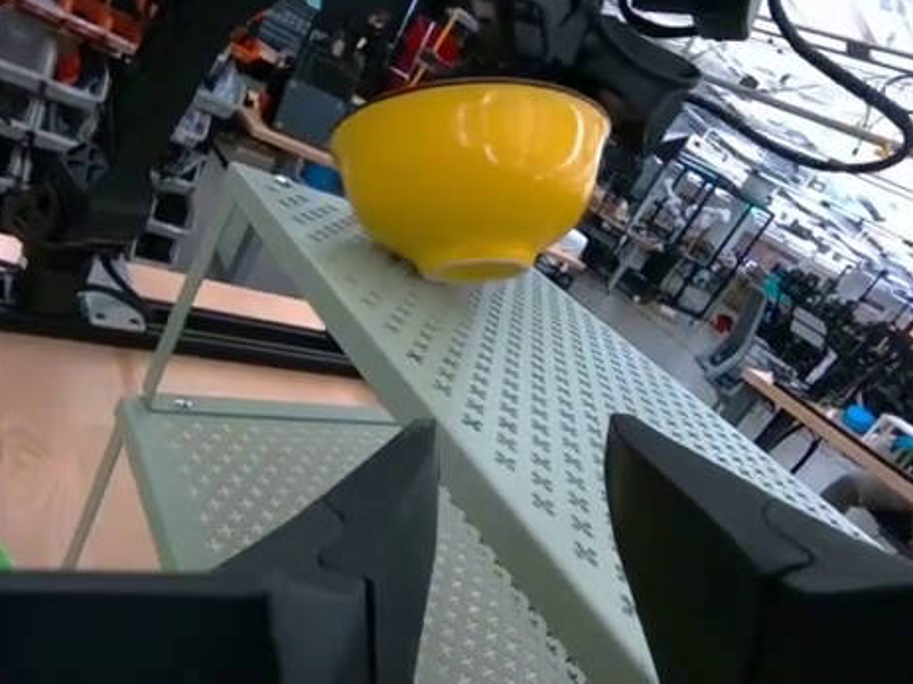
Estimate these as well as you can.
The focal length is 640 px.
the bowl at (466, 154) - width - 4.0 inches
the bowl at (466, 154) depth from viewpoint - 9.2 inches
